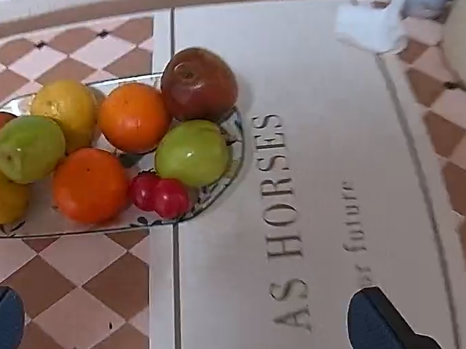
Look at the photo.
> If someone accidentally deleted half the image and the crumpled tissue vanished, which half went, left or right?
right
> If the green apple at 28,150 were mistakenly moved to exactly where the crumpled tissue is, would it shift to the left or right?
right
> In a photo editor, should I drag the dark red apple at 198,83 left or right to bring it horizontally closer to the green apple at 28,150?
left
